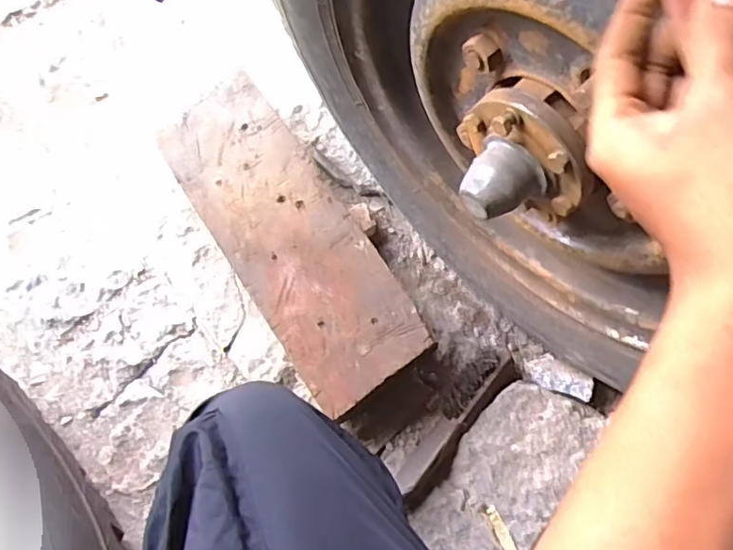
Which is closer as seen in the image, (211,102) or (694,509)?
(694,509)

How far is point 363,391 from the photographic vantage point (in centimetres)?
66.4

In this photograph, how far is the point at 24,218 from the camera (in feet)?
2.754

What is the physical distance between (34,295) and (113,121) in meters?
0.293

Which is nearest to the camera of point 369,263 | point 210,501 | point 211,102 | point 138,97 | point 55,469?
point 210,501

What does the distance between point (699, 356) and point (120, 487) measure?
693mm

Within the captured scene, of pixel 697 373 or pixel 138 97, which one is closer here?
pixel 697 373

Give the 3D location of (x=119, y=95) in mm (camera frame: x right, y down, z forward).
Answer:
(-389, -282, 934)

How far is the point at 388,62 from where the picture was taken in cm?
58.2

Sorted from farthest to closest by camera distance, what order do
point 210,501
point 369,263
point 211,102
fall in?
point 211,102
point 369,263
point 210,501

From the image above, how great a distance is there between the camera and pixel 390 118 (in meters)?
0.637

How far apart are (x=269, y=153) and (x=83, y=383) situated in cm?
37.9

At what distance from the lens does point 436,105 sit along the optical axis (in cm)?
55.0

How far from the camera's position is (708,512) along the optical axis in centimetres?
24.1

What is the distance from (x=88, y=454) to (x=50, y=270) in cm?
25.0

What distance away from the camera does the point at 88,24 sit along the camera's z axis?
0.976 meters

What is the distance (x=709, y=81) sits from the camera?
234mm

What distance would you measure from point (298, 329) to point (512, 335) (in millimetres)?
287

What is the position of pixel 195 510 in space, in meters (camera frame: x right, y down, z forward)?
(-0.119, 0.163, 0.412)

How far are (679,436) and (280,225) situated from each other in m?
0.565

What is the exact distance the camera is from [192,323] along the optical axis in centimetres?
79.0

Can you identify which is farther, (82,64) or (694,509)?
(82,64)

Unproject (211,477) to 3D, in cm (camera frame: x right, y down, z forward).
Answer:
(-11.0, 14.4, 42.2)
